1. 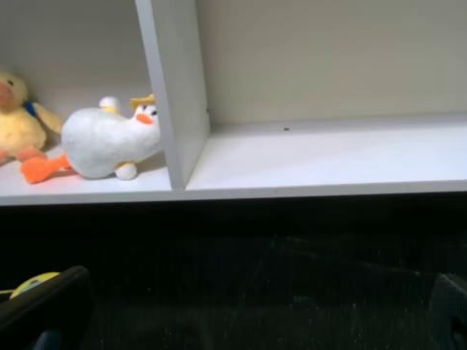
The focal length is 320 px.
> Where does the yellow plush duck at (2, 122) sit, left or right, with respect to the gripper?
Left!
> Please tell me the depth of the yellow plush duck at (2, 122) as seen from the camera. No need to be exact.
Around 0.40 m.
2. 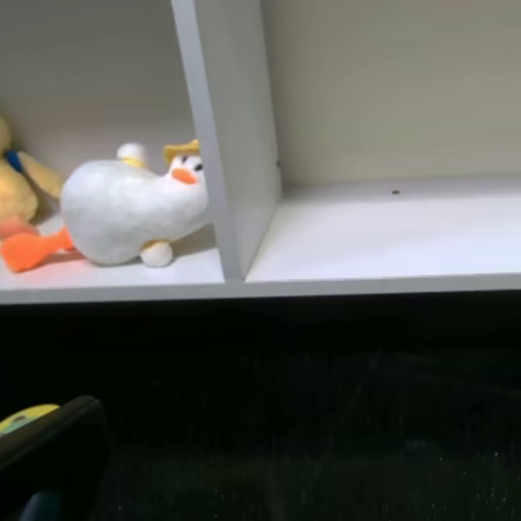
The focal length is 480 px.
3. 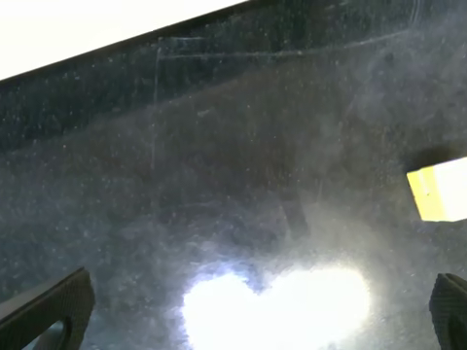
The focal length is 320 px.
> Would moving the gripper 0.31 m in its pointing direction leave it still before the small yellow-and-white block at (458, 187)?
No.
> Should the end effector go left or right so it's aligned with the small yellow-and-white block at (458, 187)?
Right for the small yellow-and-white block at (458, 187).
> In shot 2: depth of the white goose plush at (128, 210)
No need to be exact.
Maybe 0.33 m.
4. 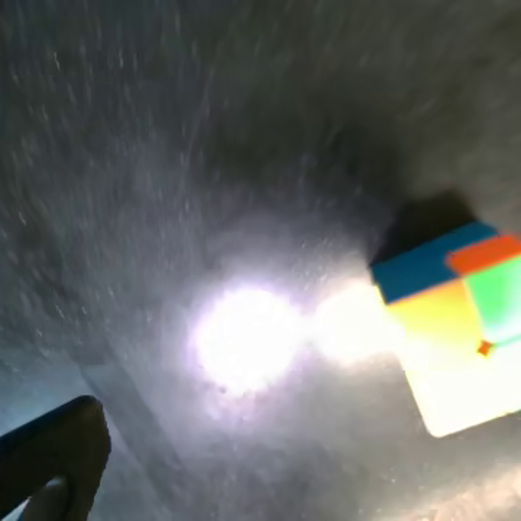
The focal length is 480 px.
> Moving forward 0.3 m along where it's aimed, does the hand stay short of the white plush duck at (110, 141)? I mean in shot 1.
No.
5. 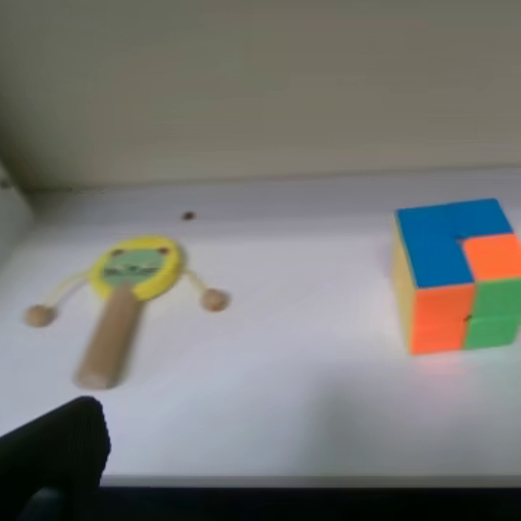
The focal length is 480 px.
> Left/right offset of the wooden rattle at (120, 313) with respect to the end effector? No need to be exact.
From here, 0.12 m left.
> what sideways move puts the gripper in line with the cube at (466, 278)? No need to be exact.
It's 0.05 m right.
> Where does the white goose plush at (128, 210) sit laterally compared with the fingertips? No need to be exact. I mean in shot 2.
Maybe 0.15 m left.
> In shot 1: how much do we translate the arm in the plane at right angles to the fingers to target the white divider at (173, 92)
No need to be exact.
Just 0.07 m left and 0.00 m up.
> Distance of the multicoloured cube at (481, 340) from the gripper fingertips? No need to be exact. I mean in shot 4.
Approximately 0.07 m.
